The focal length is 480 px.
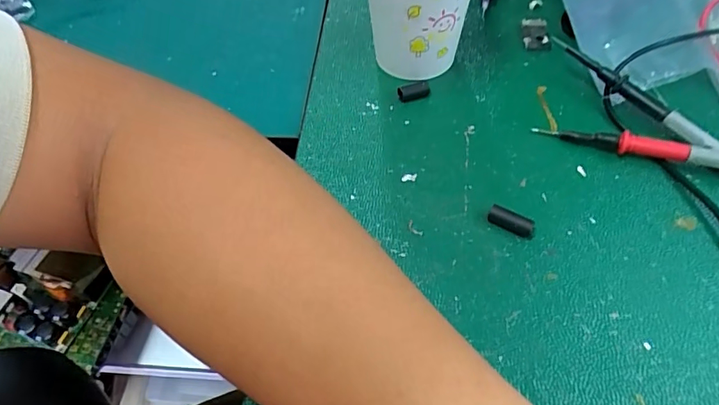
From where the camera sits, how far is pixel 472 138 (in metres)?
0.284

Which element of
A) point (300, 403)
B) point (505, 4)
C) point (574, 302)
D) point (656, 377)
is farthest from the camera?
point (505, 4)

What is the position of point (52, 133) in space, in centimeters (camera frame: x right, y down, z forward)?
(-12.3, -2.8, 19.2)

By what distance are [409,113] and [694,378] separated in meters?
0.194

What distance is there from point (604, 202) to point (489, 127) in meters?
0.076

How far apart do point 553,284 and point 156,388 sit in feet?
2.708

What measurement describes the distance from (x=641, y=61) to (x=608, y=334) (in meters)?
0.180

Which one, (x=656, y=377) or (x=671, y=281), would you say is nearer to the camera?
(x=656, y=377)

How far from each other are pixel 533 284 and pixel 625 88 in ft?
0.446

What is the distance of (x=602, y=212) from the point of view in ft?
0.814

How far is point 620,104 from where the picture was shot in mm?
290

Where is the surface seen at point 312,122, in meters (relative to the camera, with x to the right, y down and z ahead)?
(-0.029, -0.050, 0.296)

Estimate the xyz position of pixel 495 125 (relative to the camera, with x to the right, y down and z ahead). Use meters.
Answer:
(0.081, -0.046, 0.289)

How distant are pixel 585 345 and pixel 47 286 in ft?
2.418

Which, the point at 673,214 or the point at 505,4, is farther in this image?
the point at 505,4

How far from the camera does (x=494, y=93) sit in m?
0.304

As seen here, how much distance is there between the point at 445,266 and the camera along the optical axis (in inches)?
9.23

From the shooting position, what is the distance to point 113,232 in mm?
198

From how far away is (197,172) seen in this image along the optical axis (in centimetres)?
18.9

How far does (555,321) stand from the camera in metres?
0.216

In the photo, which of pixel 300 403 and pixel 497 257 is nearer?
pixel 300 403

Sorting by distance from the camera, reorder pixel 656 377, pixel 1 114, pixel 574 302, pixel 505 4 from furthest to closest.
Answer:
pixel 505 4 → pixel 574 302 → pixel 656 377 → pixel 1 114

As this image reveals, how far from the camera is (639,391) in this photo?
0.644 ft
